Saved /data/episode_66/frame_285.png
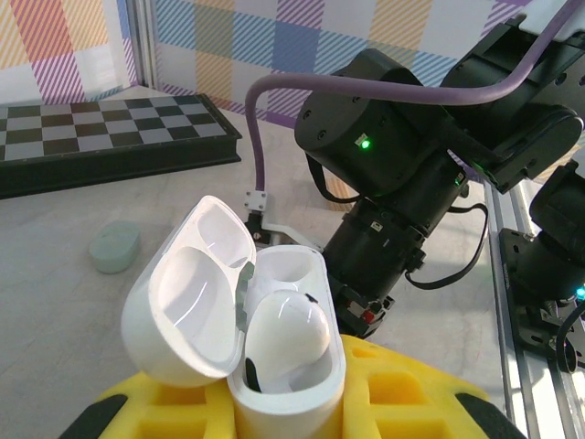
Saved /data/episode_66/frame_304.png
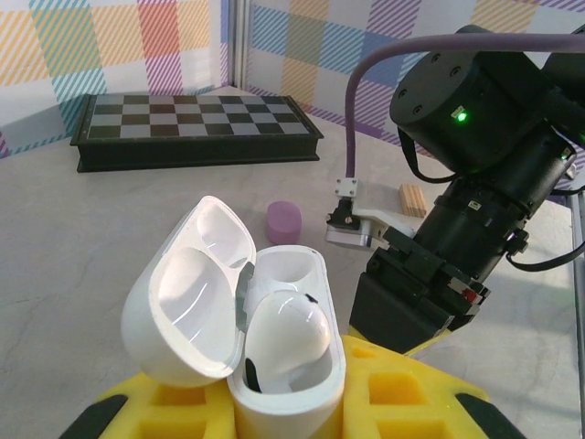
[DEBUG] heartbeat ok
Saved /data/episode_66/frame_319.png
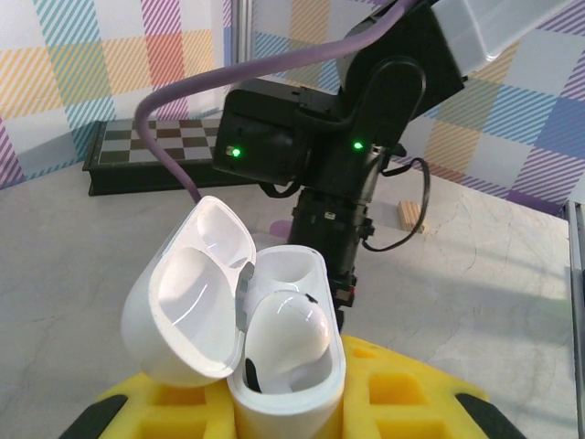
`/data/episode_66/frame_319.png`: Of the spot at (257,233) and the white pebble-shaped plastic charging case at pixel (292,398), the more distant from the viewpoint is the spot at (257,233).
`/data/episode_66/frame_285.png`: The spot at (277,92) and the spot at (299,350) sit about 0.741 m from each other.
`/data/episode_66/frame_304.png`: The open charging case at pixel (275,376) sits 0.060 m from the camera.
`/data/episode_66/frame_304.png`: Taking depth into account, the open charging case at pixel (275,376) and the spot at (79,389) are 0.275 m apart.
